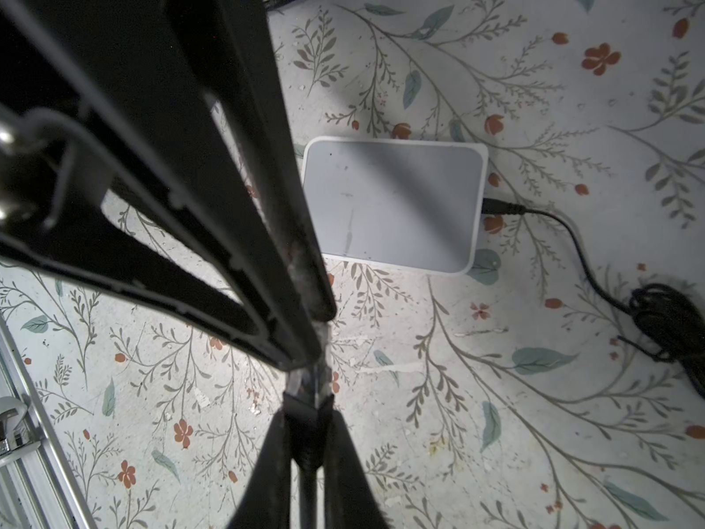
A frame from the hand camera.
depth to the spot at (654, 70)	184 millimetres
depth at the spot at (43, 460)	227 millimetres
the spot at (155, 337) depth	216 millimetres
